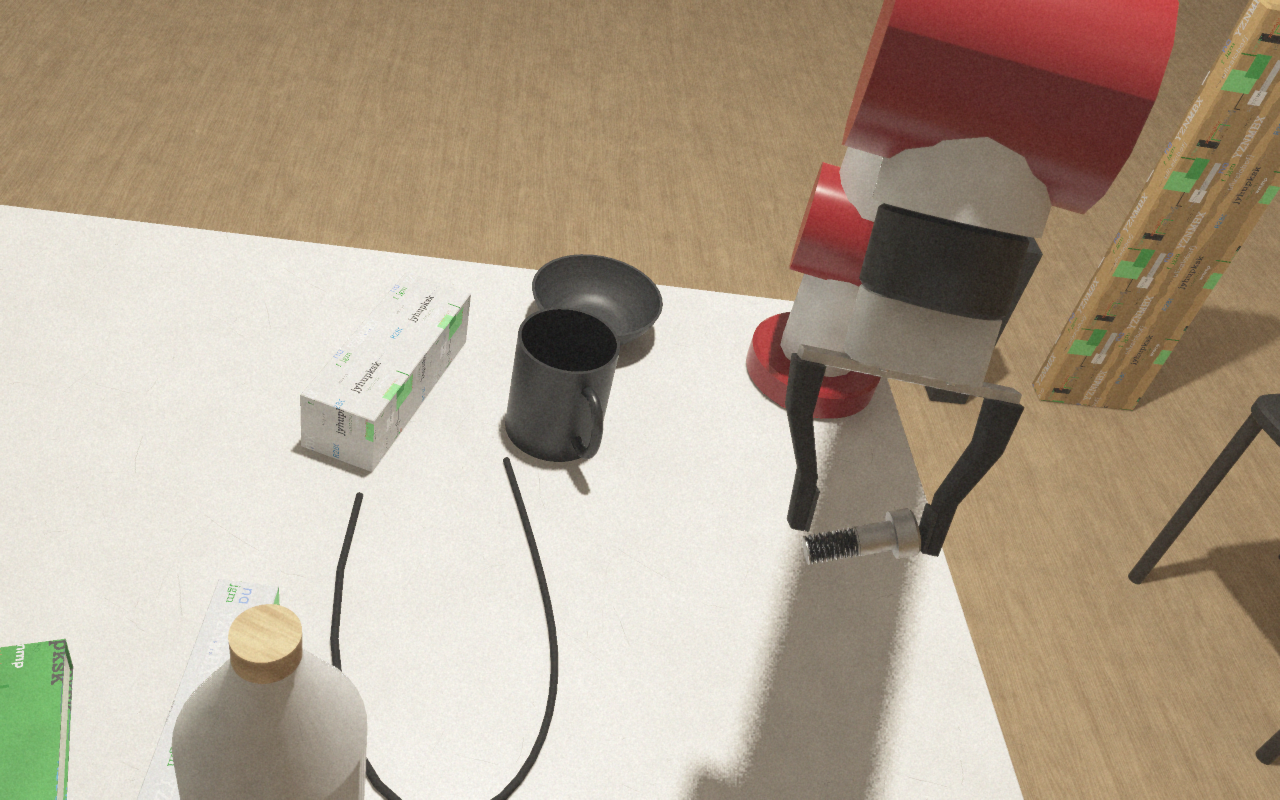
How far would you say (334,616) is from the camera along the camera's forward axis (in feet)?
2.760

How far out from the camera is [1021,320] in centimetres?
271.3

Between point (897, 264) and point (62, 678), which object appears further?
point (62, 678)

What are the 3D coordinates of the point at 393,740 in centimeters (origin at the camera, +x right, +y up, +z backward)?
(-17.4, -24.1, -78.3)

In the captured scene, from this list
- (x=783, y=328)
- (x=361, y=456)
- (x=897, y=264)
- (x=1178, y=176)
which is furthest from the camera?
(x=1178, y=176)

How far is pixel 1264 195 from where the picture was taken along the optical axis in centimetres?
213.6

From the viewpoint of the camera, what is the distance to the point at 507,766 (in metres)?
0.784

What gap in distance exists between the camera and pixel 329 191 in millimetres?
2568

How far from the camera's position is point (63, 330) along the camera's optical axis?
101.9cm

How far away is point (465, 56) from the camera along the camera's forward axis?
318.8 cm

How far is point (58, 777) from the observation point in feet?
2.294

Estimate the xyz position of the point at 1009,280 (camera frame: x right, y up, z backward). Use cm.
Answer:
(17.1, 5.5, -51.3)

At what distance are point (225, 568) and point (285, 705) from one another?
16.36 inches

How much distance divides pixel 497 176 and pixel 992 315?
2353mm

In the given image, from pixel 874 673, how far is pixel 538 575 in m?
0.286

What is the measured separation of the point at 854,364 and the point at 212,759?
0.347 meters

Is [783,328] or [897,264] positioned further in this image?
[783,328]
